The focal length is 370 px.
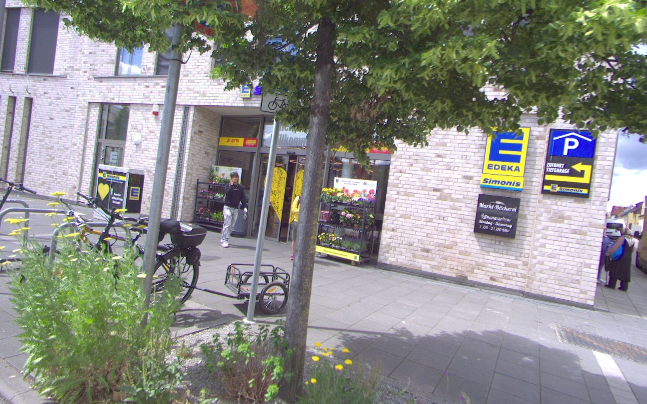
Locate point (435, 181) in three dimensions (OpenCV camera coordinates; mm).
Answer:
(2523, -435, 8350)

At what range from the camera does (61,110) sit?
13949mm

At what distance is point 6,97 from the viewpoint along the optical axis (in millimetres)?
14835

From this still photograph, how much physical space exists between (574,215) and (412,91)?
22.3 feet

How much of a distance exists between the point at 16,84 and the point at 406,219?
52.1 feet

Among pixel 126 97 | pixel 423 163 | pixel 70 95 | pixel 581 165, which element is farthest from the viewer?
pixel 70 95

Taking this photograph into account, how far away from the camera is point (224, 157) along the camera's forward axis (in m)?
12.9

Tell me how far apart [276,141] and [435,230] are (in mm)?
5409

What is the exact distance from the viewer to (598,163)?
23.1ft

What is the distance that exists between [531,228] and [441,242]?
71.1 inches

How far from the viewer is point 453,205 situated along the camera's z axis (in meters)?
8.20

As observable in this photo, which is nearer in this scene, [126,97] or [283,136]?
[283,136]

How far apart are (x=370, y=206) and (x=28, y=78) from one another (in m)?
14.3

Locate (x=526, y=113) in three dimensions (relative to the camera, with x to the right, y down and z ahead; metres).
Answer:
(1.22, -0.51, 2.24)

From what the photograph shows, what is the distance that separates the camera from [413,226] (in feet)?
27.9

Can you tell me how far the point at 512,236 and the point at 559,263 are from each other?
95 centimetres

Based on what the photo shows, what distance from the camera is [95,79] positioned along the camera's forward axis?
13.4 m

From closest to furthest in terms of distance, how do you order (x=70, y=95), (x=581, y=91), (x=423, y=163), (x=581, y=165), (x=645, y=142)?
(x=581, y=91)
(x=645, y=142)
(x=581, y=165)
(x=423, y=163)
(x=70, y=95)

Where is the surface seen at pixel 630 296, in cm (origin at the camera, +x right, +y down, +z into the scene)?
(751, 223, 902)

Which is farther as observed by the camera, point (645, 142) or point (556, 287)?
point (556, 287)

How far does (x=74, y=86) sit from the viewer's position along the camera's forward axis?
1381 cm

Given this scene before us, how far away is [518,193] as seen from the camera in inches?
301

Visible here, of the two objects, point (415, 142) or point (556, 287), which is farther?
point (556, 287)
